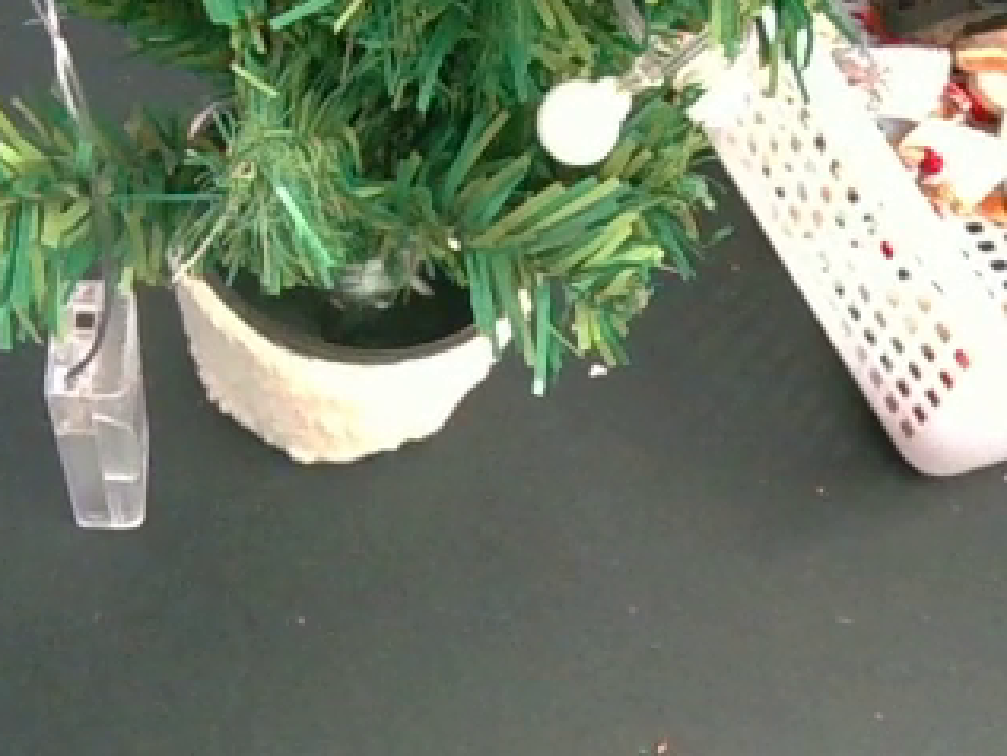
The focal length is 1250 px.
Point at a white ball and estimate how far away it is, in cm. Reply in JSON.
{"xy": [579, 122], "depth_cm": 22.7}
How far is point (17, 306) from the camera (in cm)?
21.7
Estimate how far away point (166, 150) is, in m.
0.249
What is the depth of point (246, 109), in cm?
20.5
